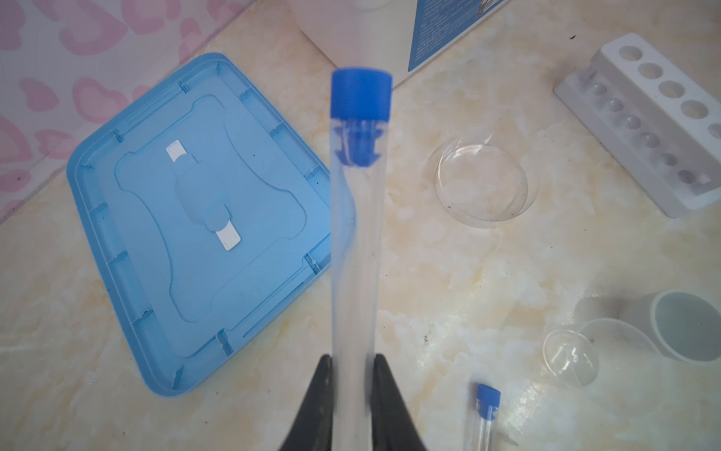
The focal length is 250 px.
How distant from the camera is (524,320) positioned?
0.699 feet

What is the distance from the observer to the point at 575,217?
0.762ft

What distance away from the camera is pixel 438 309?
225mm

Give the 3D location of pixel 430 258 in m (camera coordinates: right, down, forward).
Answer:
(0.076, 0.030, 0.239)

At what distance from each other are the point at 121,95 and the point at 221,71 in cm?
16.4

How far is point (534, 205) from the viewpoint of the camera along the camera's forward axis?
0.24m

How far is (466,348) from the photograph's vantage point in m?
0.21

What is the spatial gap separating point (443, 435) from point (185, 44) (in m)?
0.57

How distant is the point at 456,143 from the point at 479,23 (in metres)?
0.17

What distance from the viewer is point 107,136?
1.102ft

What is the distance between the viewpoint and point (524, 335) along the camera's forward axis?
210 mm

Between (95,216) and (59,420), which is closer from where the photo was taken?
(59,420)

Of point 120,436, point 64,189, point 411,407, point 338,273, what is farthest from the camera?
point 64,189

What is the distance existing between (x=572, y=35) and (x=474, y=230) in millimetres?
259

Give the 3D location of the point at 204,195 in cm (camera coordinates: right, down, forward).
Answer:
(-16.8, -3.1, 28.8)

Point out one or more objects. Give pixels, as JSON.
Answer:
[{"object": "raised tube", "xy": [357, 234]}]

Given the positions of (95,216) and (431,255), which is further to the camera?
(95,216)

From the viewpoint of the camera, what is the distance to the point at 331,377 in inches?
3.16
